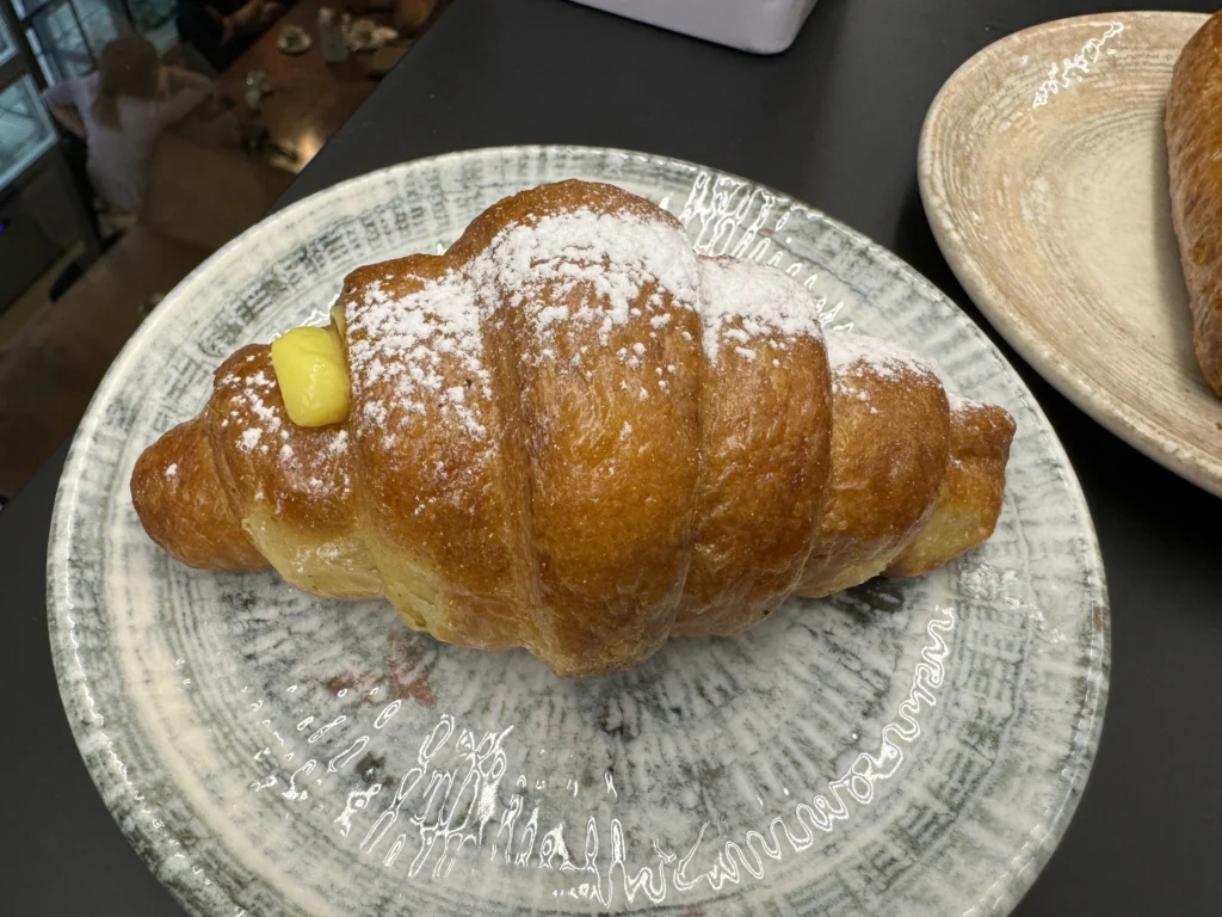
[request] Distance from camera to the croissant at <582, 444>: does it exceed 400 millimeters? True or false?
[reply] False.
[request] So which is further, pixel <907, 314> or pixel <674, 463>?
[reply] Pixel <907, 314> is more distant.
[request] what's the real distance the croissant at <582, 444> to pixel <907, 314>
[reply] About 128 millimeters apart.
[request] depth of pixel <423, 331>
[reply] 236 millimeters from the camera.
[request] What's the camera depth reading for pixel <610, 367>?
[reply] Close to 222 millimeters.
